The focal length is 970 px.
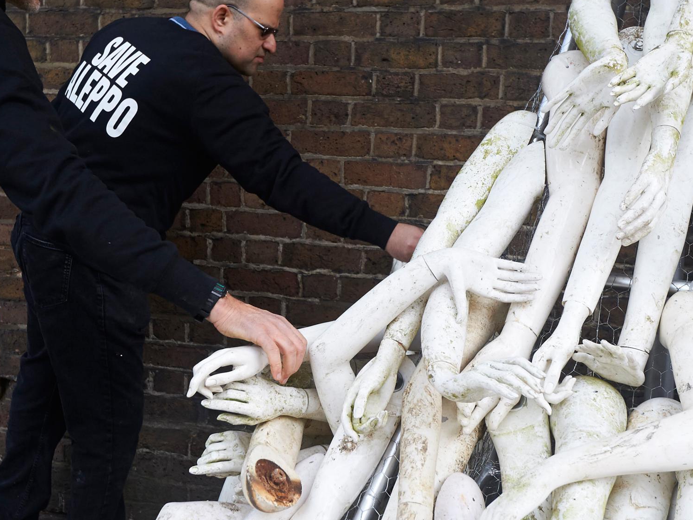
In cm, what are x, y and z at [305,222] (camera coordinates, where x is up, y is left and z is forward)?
(10, 12, 270)

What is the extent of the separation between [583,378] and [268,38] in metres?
1.40

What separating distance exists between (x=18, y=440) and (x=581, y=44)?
1.99 metres

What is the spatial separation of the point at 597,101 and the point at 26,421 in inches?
77.7

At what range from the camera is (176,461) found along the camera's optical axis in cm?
321

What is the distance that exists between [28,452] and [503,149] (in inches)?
69.7

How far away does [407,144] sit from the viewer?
292 centimetres

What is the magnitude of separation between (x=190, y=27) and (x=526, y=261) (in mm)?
1298

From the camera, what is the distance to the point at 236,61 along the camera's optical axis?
2705 millimetres

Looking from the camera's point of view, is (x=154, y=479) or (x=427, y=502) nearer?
(x=427, y=502)

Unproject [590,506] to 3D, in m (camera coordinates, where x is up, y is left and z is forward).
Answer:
(-0.39, -0.38, 1.53)

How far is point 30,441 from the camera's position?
9.49ft

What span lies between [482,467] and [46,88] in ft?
6.69

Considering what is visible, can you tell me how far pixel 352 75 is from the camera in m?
2.94

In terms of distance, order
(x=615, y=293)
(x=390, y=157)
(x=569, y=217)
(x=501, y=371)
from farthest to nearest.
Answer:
(x=390, y=157)
(x=615, y=293)
(x=569, y=217)
(x=501, y=371)

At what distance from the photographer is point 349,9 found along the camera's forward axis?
2.92m

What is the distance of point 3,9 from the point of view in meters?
1.86

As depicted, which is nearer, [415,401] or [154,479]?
[415,401]

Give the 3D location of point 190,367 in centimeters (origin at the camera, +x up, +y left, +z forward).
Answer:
(-35, 51, 316)

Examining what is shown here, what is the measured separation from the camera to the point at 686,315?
1.73m

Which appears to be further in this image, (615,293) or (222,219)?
(222,219)

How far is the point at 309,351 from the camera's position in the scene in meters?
1.80

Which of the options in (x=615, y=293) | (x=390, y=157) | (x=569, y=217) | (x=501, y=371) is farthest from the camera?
(x=390, y=157)
